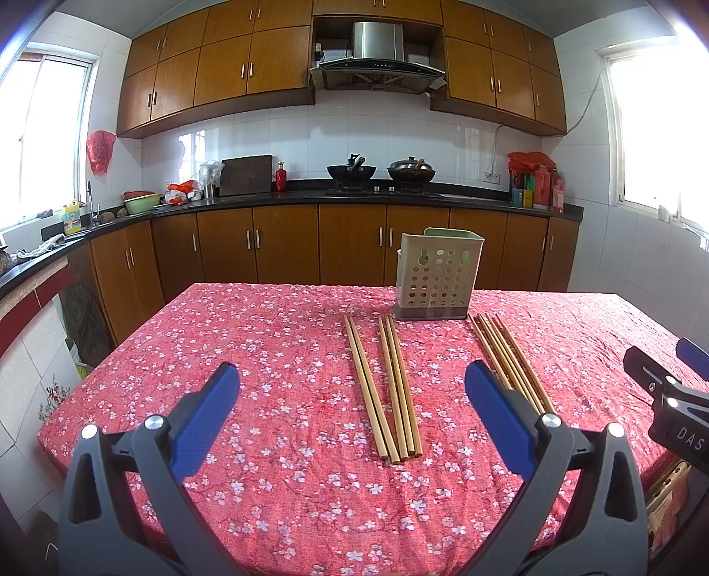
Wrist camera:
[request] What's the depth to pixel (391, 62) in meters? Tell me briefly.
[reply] 1.21 metres from the camera.
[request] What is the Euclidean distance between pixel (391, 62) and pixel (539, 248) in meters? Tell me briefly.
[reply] It's about 1.57 metres.
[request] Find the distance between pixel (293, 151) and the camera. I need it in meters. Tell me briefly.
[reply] The camera is 1.81 metres from pixel (293, 151).
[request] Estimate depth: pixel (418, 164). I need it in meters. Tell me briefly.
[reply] Estimated at 1.53 metres.
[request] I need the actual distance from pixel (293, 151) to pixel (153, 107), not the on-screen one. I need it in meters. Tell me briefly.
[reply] Somewhere around 1.21 metres.
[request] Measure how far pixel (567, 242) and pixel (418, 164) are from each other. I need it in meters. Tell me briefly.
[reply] About 1.27 metres apart.
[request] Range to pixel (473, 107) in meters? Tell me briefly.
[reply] The depth is 1.49 metres.
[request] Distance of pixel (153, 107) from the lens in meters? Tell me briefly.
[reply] Estimated at 1.24 metres.
